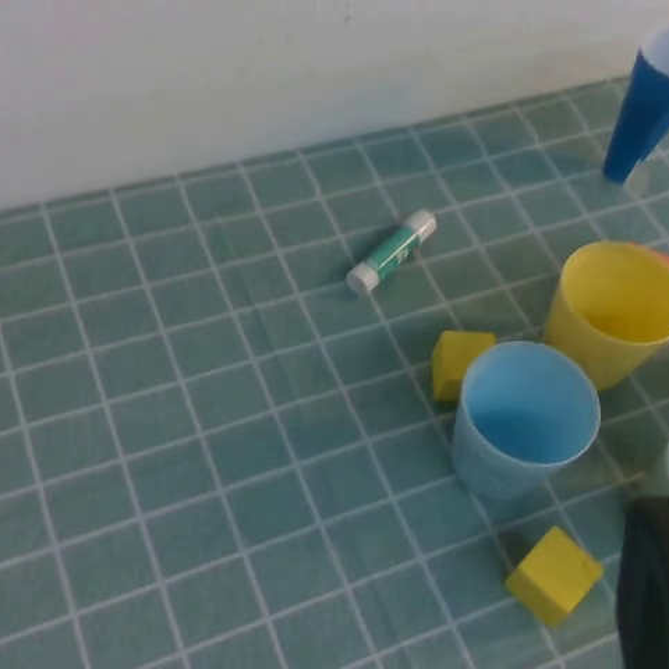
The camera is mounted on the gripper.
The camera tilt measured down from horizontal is 57 deg.
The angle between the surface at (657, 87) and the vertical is 2 deg.
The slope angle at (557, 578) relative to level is 2 deg.
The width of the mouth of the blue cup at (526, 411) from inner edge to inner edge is 70mm.
